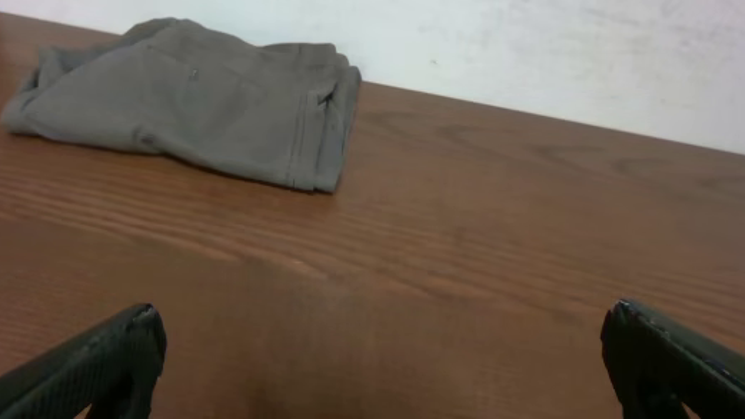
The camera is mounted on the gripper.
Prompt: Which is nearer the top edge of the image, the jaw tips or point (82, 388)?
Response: the jaw tips

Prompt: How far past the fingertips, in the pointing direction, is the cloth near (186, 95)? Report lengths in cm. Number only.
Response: 34

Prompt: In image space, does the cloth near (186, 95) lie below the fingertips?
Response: no

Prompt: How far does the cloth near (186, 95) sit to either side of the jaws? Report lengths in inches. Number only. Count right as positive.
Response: -7

